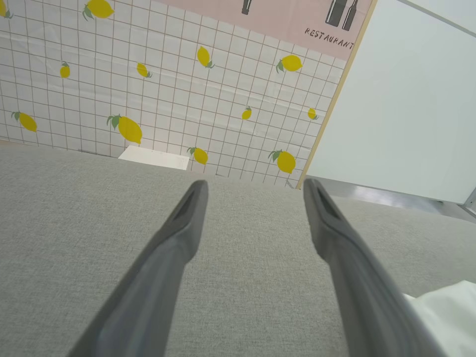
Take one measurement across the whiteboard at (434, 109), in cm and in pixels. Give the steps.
Actual span ≈ 74.0 cm
Opposite edges: (400, 192), (466, 34)
Span in the image = √((466 - 400)² + (192 - 34)²) = 171 px
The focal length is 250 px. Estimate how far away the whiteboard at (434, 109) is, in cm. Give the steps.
Distance from the camera = focal length × actual span / span in the image = 250 × 74.0 / 171 = 108.2 cm
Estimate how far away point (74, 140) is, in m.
0.826
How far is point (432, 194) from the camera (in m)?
1.298
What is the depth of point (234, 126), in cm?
84.7
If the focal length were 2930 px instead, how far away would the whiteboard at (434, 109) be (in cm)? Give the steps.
Distance from the camera = focal length × actual span / span in the image = 2930 × 74.0 / 171 = 1268.0 cm
